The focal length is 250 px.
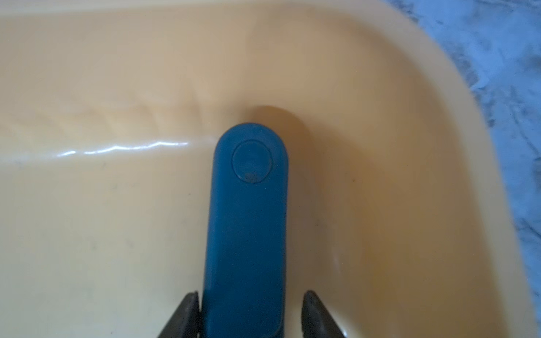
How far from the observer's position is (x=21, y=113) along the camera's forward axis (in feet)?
0.28

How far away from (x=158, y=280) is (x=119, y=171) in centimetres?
5.2

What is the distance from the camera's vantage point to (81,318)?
0.348ft

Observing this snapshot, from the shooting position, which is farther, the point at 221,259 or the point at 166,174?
the point at 166,174

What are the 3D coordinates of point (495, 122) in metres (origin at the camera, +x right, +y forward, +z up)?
(0.121, 0.143, 0.024)

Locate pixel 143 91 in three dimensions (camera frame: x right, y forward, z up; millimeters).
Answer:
(-47, 86, 27)

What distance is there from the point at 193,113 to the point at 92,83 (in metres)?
0.04

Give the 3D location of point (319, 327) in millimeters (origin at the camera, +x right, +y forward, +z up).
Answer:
(15, 78, -46)

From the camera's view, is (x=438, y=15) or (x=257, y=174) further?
(x=438, y=15)

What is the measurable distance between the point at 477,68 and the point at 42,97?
20.8cm

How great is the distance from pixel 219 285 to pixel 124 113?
0.07 metres

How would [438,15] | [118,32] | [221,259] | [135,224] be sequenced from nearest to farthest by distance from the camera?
[118,32] < [221,259] < [135,224] < [438,15]

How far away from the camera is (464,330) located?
6.7cm

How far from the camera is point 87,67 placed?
7.2cm

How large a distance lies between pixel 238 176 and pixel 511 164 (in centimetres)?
14.9

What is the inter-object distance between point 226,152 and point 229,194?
0.047 feet

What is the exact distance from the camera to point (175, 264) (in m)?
0.11

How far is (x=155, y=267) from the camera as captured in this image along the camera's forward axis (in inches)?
4.41

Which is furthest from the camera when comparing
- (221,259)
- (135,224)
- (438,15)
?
(438,15)

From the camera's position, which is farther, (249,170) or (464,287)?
(249,170)

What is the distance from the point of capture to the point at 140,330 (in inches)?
4.28

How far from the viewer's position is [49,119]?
0.303ft

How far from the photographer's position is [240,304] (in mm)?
83
